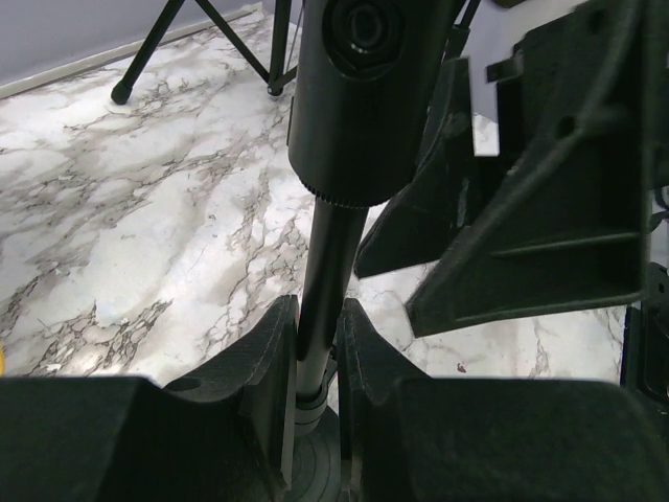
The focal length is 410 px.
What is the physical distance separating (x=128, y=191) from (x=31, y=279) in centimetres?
12.1

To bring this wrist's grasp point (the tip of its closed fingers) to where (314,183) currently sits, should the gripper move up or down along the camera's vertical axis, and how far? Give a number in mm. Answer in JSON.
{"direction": "up", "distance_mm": 32}

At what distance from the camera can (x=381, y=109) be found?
0.06 meters

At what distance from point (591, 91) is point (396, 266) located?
0.379ft

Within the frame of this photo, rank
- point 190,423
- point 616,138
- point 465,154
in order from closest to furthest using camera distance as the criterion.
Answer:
point 190,423, point 616,138, point 465,154

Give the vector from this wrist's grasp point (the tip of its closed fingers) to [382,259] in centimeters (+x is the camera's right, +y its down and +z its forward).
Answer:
(2.9, -1.7, 6.2)

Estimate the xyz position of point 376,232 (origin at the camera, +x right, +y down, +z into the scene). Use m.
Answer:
(0.019, -0.012, 0.206)

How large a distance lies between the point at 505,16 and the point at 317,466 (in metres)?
0.65

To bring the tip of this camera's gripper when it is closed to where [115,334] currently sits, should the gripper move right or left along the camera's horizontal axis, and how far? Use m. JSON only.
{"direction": "left", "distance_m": 0.166}

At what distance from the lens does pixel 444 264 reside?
14.1cm

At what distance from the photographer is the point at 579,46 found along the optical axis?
131 mm

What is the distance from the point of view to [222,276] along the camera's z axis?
0.37m

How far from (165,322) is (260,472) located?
0.29m

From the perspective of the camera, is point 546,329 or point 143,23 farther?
point 143,23

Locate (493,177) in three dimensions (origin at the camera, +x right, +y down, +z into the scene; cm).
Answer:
(8.0, -4.0, 20.9)

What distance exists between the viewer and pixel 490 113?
67.7 centimetres

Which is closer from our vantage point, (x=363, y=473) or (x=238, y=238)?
(x=363, y=473)

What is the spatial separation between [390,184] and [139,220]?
374 millimetres

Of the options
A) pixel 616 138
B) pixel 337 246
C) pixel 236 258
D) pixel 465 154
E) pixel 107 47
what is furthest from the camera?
pixel 107 47

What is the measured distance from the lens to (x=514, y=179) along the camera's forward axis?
13.8cm

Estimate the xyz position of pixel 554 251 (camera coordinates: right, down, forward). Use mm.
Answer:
(77, -2, 144)

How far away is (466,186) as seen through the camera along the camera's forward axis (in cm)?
21.4

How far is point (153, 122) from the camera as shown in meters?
0.48

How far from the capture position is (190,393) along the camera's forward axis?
0.213ft

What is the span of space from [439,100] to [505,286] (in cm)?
11.3

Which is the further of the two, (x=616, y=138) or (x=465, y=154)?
(x=465, y=154)

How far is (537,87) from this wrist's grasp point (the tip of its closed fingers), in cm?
12.7
